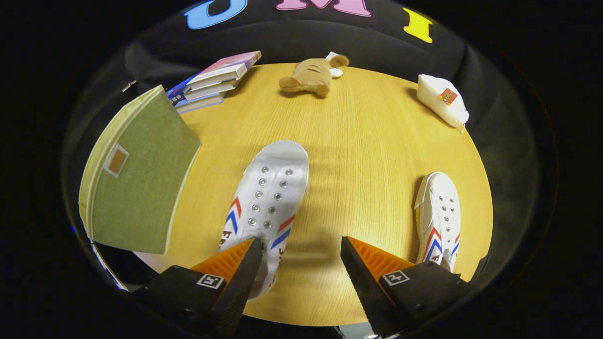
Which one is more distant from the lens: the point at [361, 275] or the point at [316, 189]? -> The point at [316, 189].
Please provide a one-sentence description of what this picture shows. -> A wide-angle view shows a two-fingered gripper above a wooden table holding a pair of white sneakers with red and blue stripes, a green box, some books, a brown plush toy and a small white package.
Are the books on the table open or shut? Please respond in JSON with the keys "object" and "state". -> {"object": "books", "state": "shut"}
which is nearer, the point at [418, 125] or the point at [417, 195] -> The point at [417, 195].
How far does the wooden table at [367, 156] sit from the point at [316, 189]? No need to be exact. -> 11 cm.
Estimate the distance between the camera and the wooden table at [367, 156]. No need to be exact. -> 26 cm.
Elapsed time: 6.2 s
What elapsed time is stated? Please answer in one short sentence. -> The stated elapsed time is 6.2 s.
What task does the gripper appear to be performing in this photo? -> The gripper appears to be handling or arranging a pair of shoes.
